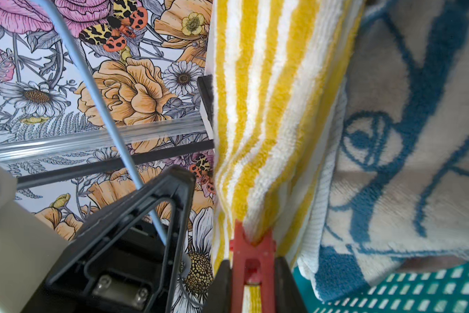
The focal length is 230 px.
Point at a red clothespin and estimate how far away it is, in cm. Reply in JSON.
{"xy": [252, 258], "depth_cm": 8.6}
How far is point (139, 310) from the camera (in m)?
0.127
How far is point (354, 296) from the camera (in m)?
0.192
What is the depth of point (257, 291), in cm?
9.3
